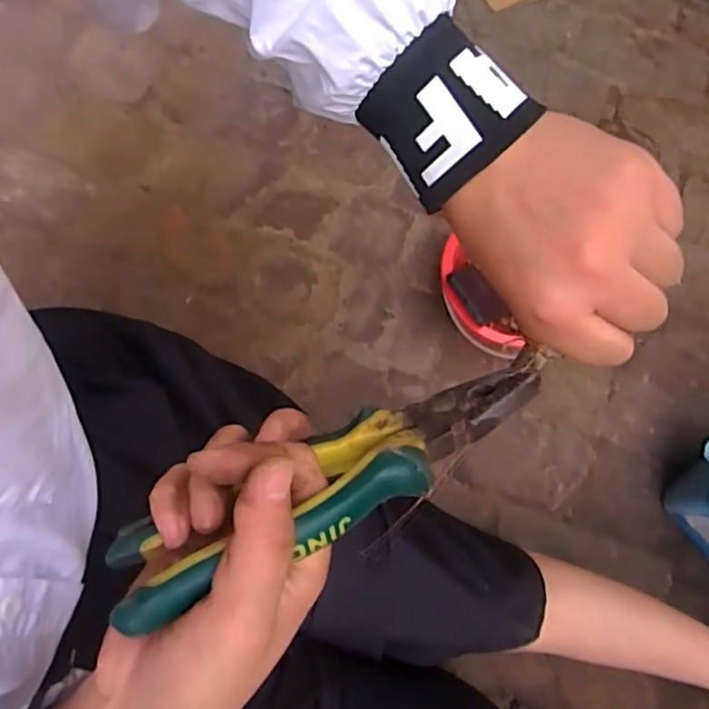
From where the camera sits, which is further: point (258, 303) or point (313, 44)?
point (258, 303)

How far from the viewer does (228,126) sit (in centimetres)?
93.9

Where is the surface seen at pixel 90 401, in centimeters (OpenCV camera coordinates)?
(-18.5, 3.3, 42.0)

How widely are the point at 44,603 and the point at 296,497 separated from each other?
166mm

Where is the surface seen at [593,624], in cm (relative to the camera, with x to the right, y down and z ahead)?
(23.9, 27.0, 59.9)

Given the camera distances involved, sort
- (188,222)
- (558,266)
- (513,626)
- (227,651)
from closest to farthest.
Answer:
(227,651) → (558,266) → (513,626) → (188,222)

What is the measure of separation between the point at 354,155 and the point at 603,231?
0.724 meters

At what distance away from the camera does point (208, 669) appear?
19.3 cm

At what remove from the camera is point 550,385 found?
80.2 centimetres

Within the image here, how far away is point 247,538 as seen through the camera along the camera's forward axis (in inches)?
7.78

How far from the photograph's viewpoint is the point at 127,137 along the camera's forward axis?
2.972ft

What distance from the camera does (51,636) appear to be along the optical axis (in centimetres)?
30.9

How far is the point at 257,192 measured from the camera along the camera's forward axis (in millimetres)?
887

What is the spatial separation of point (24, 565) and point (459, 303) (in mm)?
521

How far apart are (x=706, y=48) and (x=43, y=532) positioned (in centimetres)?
115.4

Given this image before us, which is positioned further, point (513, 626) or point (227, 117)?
point (227, 117)

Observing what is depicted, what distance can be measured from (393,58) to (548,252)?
101 mm

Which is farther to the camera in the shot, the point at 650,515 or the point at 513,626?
the point at 650,515

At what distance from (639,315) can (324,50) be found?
0.552 feet

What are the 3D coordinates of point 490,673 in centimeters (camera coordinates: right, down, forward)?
(16.2, 38.0, 71.4)

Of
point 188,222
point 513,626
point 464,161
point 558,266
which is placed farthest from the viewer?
point 188,222

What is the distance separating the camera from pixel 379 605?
0.515 meters

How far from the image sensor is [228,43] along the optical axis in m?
0.930
